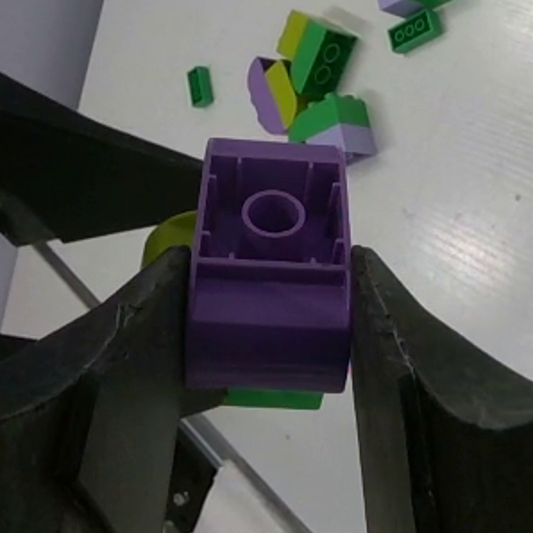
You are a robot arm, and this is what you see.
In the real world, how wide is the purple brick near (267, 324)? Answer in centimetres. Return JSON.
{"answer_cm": 3.0}
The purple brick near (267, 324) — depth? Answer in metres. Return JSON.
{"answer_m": 0.130}
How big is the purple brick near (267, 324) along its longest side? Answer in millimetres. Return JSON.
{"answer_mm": 53}
